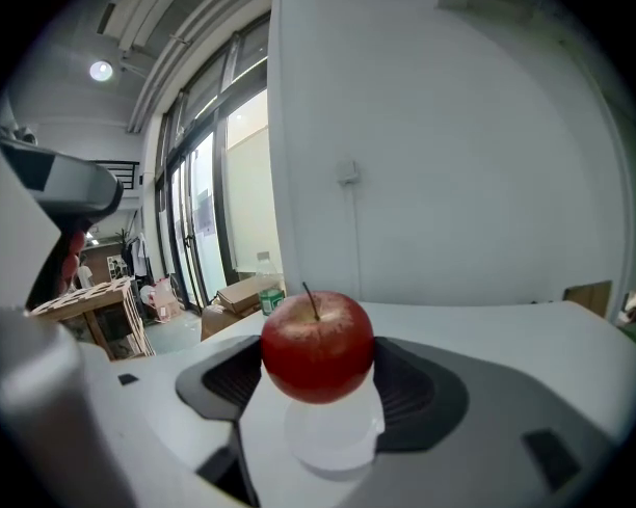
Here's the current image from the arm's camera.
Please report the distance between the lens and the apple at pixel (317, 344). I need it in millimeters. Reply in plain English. Looks like 68mm.
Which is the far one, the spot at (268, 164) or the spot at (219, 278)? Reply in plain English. The spot at (219, 278) lies farther out.
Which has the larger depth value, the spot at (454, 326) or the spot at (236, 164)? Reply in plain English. The spot at (236, 164).
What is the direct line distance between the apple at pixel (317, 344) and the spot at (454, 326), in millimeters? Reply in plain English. I'd say 446mm.
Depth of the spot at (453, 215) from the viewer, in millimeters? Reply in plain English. The spot at (453, 215) sits about 443mm away.
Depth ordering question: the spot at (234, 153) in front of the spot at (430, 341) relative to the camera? no
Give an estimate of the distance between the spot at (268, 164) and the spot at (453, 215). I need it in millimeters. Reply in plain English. Somewhere around 1207mm.
